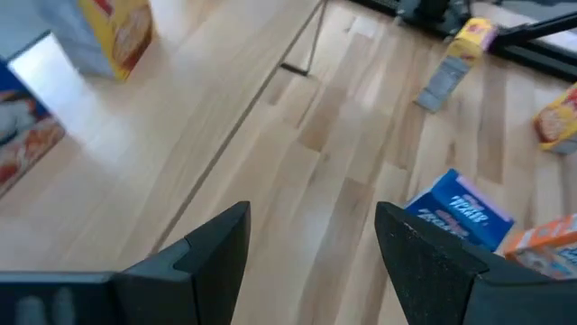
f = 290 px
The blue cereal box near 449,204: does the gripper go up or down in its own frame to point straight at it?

down

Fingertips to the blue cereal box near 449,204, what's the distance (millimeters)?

approximately 201 millimeters

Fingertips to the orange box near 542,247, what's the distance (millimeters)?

approximately 361 millimeters

